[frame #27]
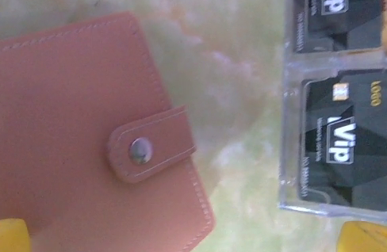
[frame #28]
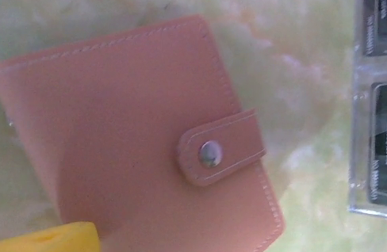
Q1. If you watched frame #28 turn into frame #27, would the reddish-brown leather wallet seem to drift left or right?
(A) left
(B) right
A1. (A)

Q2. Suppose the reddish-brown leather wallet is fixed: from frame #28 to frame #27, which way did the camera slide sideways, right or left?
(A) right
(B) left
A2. (A)

